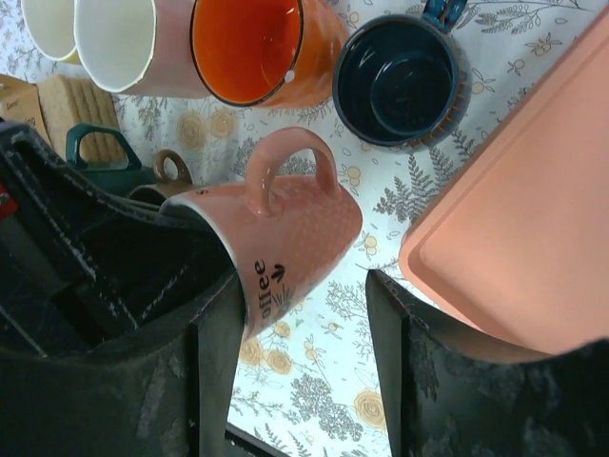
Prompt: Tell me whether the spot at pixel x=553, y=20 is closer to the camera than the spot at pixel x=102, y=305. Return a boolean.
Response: false

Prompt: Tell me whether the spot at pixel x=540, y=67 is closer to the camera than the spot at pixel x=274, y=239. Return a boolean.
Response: false

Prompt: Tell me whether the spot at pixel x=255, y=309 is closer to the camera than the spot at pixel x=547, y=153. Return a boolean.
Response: true

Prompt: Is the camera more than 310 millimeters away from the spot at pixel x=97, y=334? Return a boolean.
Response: false

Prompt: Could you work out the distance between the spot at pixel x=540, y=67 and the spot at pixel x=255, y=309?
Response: ~239 millimeters

